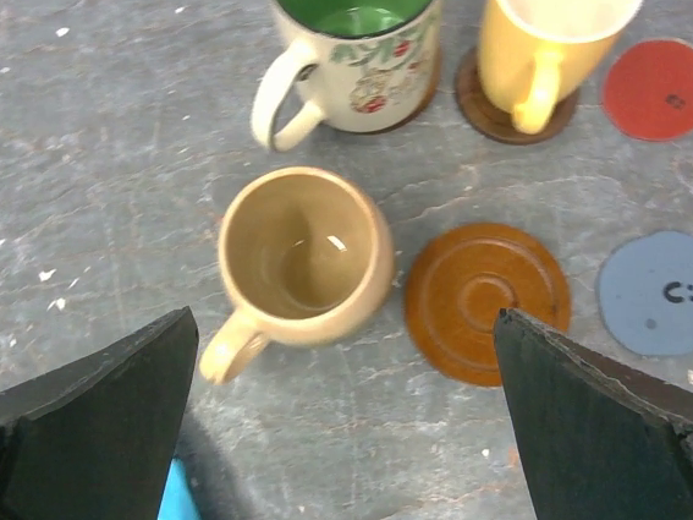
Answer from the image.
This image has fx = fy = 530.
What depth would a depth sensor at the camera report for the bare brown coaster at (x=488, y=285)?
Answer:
approx. 35.3 cm
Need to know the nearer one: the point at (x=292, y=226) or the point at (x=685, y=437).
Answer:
the point at (x=685, y=437)
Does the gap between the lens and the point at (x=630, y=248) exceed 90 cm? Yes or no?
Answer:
no
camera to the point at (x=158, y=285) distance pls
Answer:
approx. 37.6 cm
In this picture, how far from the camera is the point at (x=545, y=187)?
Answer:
approx. 37.3 cm
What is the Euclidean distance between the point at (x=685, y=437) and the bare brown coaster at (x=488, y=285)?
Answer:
approx. 29.3 cm
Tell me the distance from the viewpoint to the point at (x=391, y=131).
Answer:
approx. 39.0 cm
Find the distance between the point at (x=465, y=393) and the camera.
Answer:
approx. 34.6 cm
